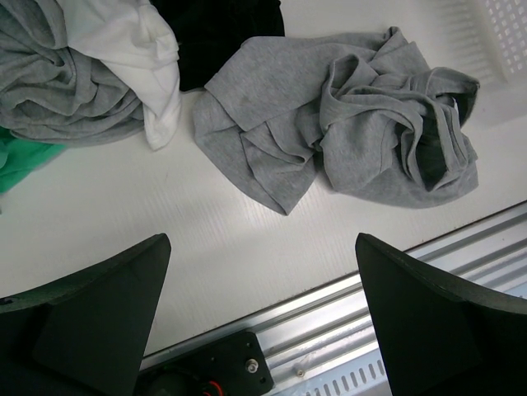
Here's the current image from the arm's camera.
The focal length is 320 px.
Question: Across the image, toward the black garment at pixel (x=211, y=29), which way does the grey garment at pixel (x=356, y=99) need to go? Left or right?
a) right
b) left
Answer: b

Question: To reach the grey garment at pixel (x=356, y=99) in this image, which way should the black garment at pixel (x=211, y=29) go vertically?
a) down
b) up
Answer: a

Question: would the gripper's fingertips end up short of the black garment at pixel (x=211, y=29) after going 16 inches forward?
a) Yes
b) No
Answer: b

